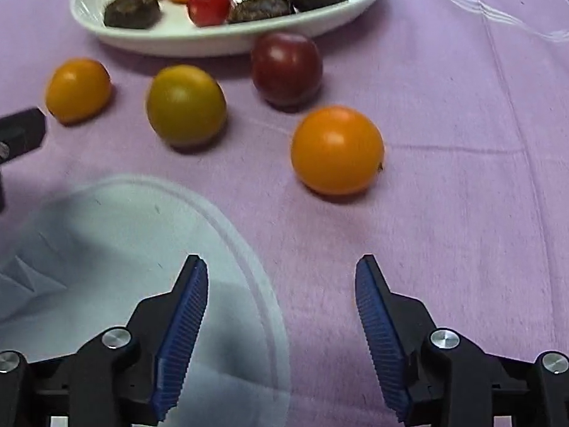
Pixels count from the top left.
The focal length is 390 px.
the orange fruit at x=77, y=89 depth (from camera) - 19.1 centimeters
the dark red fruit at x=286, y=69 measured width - 3.7 centimeters
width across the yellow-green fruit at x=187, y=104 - 3.8 centimeters
